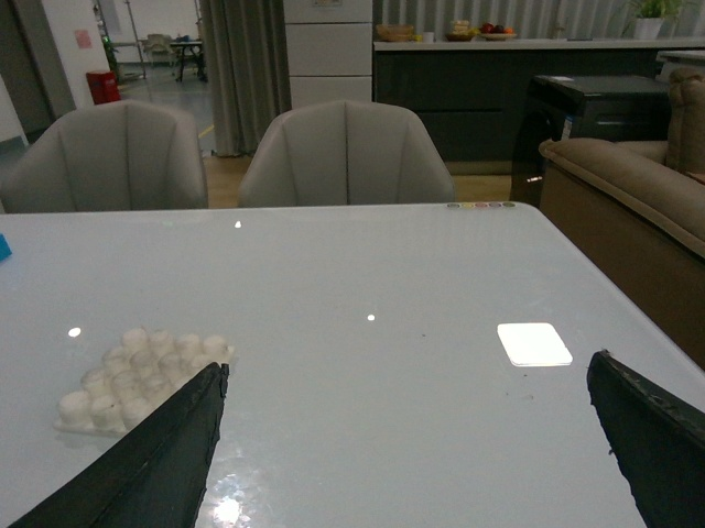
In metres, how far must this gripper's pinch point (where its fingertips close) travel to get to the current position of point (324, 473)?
0.31

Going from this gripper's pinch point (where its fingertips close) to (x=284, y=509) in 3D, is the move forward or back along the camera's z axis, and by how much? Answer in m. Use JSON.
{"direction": "forward", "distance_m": 0.244}

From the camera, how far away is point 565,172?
1.51 m

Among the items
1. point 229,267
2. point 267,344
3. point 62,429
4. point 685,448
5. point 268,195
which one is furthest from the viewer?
point 268,195

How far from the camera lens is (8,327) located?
55.9 cm

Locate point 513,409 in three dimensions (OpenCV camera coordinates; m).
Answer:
(0.158, 0.138, 0.429)

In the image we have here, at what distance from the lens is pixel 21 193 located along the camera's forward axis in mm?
1020

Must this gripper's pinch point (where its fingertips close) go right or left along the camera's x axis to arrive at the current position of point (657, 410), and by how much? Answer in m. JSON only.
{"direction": "right", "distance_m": 0.047}

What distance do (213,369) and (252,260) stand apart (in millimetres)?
631

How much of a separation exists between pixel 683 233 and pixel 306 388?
3.282 ft

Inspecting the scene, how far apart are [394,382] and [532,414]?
0.453 feet

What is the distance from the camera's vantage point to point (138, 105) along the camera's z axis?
1.05 m

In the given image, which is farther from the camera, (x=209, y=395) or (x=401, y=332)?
(x=401, y=332)

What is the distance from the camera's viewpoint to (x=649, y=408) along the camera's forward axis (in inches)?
3.13

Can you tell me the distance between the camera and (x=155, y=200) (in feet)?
3.46

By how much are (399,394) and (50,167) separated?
40.70 inches

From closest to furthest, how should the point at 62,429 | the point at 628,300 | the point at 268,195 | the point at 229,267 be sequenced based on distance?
the point at 62,429 < the point at 628,300 < the point at 229,267 < the point at 268,195

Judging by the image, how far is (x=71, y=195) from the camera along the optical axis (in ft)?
3.52

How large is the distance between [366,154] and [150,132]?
51.4 centimetres

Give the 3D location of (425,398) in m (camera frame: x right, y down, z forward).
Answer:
(0.073, 0.131, 0.443)

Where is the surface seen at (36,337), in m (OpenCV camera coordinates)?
(-0.392, 0.084, 0.539)

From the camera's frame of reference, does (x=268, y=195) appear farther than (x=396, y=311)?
Yes

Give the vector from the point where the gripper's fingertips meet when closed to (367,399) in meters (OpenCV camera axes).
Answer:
(0.007, 0.110, 0.344)

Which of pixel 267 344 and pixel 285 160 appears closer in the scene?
pixel 267 344

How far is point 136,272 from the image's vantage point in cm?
68.1

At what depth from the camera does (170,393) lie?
41.2cm

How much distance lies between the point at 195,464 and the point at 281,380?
39.4cm
